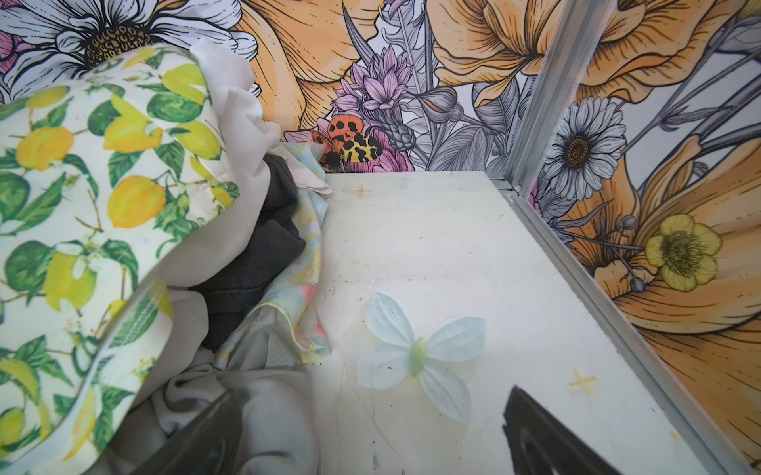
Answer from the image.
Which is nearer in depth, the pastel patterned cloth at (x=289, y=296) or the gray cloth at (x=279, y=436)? The gray cloth
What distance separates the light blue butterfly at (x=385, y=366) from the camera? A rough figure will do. 0.21 m
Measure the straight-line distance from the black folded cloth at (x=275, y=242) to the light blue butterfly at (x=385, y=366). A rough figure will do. 0.13 m
